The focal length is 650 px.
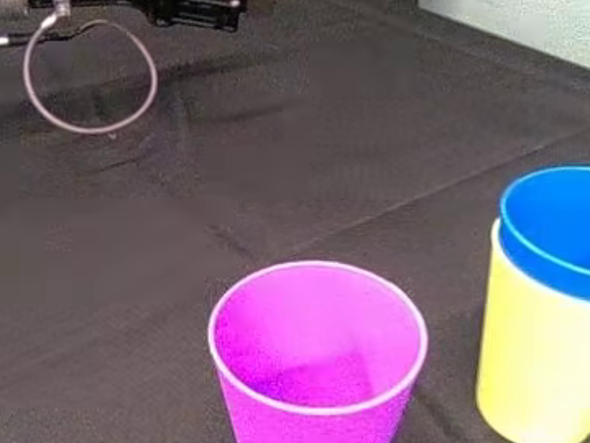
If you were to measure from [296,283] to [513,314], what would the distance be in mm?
73

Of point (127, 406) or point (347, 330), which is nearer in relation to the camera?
point (347, 330)

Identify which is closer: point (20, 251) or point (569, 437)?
point (569, 437)

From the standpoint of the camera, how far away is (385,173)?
1.385ft

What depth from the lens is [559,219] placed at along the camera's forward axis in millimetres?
249

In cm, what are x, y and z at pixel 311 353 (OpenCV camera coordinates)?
(0.6, 4.7, 23.1)

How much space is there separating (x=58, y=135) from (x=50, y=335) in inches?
8.37

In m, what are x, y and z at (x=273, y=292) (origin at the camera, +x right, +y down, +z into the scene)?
(-0.007, 0.024, 0.215)

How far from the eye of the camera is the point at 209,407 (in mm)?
266

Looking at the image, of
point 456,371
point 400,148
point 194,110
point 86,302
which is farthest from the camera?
point 194,110

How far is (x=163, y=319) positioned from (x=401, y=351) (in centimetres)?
14.4

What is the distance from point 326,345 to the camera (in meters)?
0.229

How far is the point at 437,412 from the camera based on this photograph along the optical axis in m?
0.266

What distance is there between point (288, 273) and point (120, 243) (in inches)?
6.89

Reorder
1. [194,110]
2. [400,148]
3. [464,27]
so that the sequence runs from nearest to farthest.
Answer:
[400,148]
[194,110]
[464,27]

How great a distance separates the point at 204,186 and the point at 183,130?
0.080m

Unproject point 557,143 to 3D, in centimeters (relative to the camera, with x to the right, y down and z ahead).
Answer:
(16.8, -4.9, 45.0)

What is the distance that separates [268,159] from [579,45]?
57.8cm

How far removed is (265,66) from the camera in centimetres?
56.1

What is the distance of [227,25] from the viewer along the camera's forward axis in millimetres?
395

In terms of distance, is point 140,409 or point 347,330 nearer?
point 347,330

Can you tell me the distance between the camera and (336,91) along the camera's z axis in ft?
1.713

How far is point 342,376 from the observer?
233 mm
